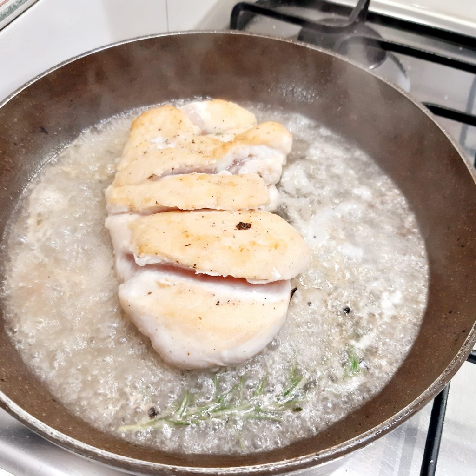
### Could you tell me the width of the browned chicken slice at 220,243?
0.033 meters

### Report the longest visible dimension of the browned chicken slice at 220,243.
0.092 meters

### How long is the rosemary sprig at 230,405 in reality?
0.102 meters

### Determine whether the chicken breast at 202,233 or the stove burner at 344,42 is closer to the camera.
the chicken breast

### The chicken breast at 202,233 — how wide is it in reality?
0.096 meters

